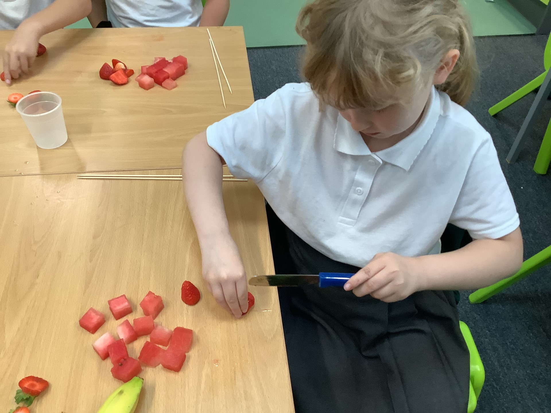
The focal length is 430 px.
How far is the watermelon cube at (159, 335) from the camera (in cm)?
66.0
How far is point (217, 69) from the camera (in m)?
1.213
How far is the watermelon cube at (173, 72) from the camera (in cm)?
115.5
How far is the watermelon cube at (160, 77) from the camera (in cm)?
112.7
